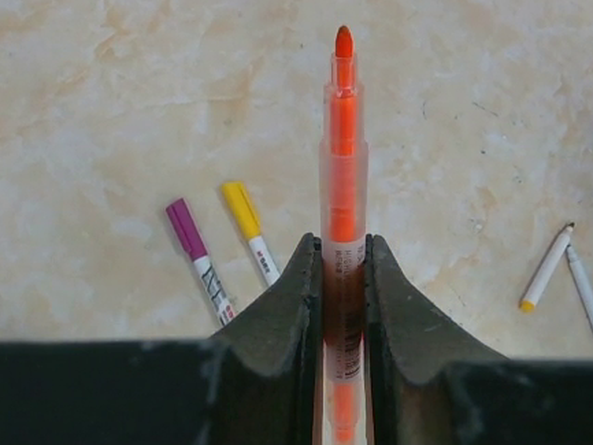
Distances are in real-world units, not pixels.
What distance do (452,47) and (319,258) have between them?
36.6 centimetres

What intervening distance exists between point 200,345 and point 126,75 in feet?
1.201

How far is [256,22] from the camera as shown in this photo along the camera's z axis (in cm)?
40.2

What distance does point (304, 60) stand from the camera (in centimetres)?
40.2

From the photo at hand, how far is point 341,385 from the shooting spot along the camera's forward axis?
145 millimetres

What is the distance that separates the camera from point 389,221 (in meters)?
0.385

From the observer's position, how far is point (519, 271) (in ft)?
1.300

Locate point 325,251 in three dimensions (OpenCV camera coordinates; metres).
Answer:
(0.007, 0.007, 0.126)

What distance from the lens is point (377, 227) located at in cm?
38.2

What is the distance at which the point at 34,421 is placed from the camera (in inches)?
1.34

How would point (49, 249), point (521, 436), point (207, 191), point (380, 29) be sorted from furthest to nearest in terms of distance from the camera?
point (380, 29) → point (207, 191) → point (49, 249) → point (521, 436)

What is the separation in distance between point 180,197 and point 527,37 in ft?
1.093

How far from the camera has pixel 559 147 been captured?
0.431 metres

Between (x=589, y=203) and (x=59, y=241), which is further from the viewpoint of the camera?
(x=589, y=203)

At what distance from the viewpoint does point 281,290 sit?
10.6 centimetres

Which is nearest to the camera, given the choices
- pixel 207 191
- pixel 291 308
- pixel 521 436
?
pixel 521 436

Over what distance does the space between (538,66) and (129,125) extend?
1.127 feet

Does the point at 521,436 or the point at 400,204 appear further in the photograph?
the point at 400,204

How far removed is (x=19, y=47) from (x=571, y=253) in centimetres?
42.5

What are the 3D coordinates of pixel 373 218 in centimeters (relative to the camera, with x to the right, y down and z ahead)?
(5.6, -0.3, 38.3)

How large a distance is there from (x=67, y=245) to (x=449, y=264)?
0.839ft

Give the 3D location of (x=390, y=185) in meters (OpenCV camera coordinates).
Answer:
(0.070, -0.028, 0.392)
